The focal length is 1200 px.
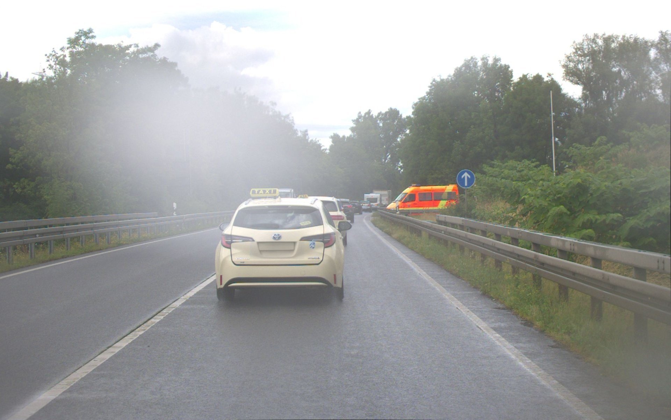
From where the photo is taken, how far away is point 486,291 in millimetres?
18315

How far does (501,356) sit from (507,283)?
25.8 ft

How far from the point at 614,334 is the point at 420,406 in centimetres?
428

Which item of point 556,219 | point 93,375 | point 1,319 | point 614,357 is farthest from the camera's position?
point 556,219

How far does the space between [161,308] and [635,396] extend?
317 inches

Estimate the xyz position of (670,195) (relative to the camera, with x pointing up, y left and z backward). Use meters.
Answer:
(0.22, -7.52, -26.67)

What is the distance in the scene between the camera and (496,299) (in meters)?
17.0

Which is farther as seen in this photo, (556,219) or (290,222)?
(556,219)

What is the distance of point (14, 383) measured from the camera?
957 centimetres

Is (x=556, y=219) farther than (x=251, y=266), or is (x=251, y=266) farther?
(x=556, y=219)

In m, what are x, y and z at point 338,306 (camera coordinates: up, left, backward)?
(-1.31, -0.07, -15.79)

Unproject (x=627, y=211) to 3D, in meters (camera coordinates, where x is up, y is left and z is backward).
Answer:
(-0.13, -6.70, -27.28)

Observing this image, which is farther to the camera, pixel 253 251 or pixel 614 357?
pixel 253 251

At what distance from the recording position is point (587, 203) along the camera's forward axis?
26934mm

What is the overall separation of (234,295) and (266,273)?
62cm

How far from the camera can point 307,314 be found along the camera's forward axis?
49.5ft

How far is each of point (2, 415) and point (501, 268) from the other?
1405 cm

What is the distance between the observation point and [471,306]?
16.0 m

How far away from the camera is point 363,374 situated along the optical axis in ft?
33.3

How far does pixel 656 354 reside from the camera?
36.1 ft

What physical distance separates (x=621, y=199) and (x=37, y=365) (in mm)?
18582

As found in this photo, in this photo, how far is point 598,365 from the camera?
415 inches

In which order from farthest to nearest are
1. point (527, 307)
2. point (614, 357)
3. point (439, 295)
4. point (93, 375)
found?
point (439, 295) → point (527, 307) → point (614, 357) → point (93, 375)
